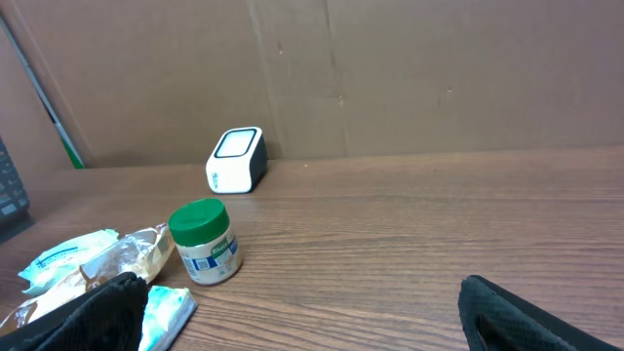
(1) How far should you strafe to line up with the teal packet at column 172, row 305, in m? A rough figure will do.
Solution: It's 0.14 m left.
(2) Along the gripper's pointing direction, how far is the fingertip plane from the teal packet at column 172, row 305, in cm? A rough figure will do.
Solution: Approx. 16 cm.
